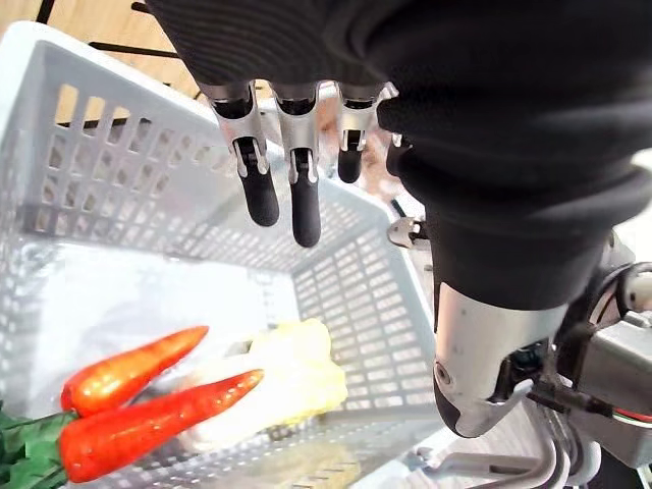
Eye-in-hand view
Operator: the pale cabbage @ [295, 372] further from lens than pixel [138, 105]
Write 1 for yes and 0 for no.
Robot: 1
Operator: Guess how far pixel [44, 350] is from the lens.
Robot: about 25.0 cm
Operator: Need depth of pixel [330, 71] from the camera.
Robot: about 7.6 cm
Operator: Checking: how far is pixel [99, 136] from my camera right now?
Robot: about 21.6 cm
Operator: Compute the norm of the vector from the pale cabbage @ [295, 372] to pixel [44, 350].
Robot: about 22.1 cm
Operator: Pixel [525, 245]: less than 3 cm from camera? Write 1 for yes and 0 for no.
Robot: 0
